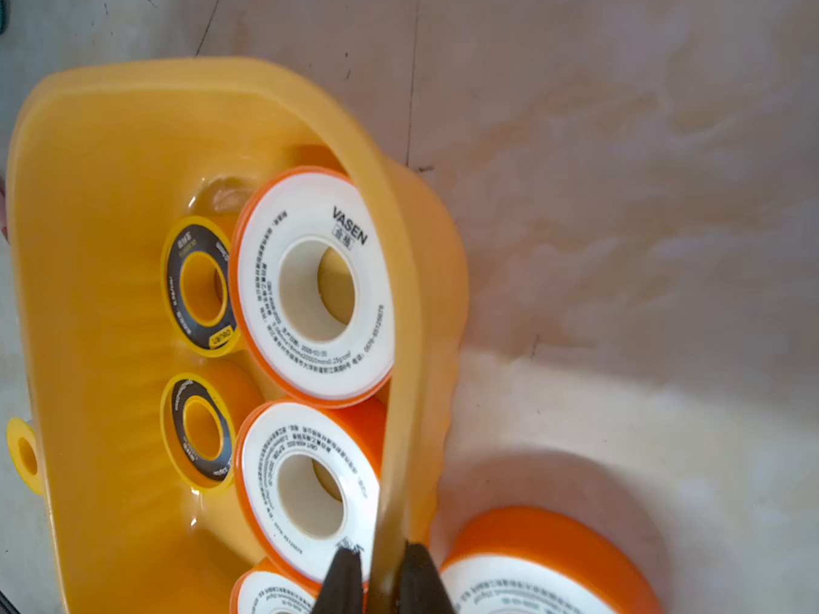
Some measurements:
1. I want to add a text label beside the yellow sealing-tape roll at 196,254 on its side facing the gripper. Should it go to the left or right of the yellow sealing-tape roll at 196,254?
right
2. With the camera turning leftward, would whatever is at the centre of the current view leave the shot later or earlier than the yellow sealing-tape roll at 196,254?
earlier
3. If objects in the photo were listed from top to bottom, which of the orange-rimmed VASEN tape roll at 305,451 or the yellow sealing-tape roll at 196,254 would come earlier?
the yellow sealing-tape roll
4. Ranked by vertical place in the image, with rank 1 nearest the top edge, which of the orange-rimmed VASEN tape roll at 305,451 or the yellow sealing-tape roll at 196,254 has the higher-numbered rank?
the orange-rimmed VASEN tape roll
